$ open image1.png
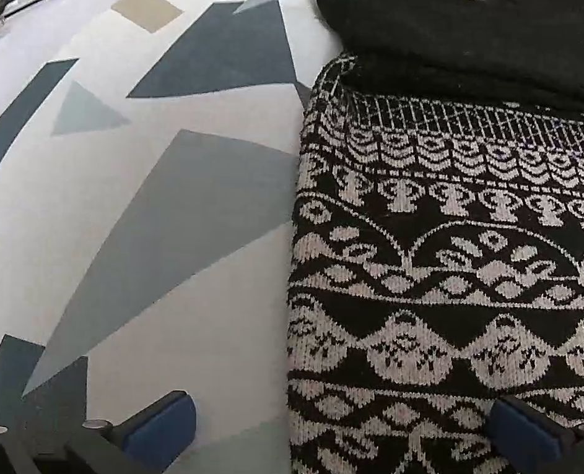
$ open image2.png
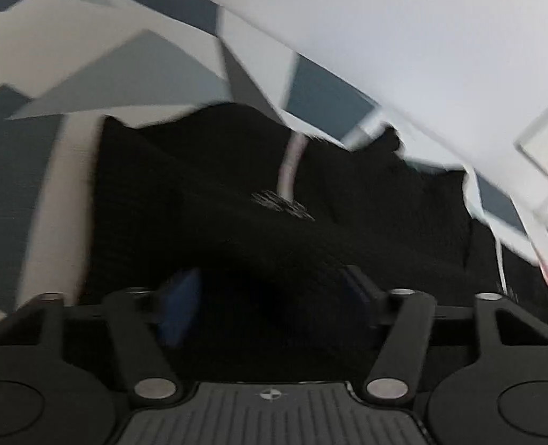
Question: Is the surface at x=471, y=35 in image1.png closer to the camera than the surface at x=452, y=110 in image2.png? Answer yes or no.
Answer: yes

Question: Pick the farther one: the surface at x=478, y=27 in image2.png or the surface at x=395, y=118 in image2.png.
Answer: the surface at x=395, y=118 in image2.png

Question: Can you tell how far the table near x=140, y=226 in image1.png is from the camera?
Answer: about 8.2 in

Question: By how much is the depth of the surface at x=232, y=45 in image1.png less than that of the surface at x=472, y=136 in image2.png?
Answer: 4.6 in

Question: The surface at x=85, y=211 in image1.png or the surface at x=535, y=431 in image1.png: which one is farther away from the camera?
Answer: the surface at x=85, y=211 in image1.png

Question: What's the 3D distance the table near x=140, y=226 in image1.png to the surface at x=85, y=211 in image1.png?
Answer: about 1.4 in

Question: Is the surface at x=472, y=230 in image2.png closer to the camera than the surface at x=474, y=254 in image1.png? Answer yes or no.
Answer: no

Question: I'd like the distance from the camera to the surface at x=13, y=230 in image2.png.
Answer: about 6.7 in

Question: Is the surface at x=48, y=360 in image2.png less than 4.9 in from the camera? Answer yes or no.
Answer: yes

